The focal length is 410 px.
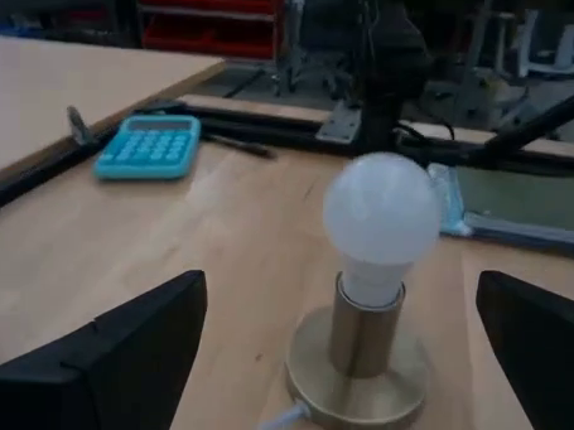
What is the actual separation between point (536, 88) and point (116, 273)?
101.70 inches

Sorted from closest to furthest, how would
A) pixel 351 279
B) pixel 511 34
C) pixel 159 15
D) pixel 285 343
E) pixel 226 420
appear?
pixel 351 279
pixel 226 420
pixel 285 343
pixel 511 34
pixel 159 15

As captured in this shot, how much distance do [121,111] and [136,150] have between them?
207 mm

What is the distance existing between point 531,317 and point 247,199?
391 mm

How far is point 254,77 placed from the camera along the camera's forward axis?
2944 mm

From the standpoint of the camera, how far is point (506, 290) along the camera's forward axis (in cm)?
9.2

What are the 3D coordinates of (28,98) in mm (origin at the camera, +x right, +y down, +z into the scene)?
(-437, -196, 710)

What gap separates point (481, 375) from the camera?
271mm

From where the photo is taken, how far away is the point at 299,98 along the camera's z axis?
9.333 ft

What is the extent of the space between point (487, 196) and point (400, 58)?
0.620 feet

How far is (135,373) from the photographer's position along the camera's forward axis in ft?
0.236

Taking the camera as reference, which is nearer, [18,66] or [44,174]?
[44,174]

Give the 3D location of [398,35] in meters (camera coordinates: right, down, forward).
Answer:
(0.130, -0.210, 0.474)

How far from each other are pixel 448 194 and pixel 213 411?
1.135ft

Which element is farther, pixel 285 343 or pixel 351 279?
pixel 285 343

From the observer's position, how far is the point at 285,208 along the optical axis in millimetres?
447

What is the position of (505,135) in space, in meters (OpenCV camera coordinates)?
(0.276, -0.100, 0.503)

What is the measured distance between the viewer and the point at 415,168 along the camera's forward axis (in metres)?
0.199

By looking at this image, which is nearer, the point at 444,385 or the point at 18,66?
the point at 444,385

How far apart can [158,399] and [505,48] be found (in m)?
2.691

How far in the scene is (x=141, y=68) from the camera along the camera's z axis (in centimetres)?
90.0

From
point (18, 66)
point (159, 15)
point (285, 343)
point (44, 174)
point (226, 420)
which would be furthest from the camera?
point (159, 15)

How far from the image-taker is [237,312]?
0.318m
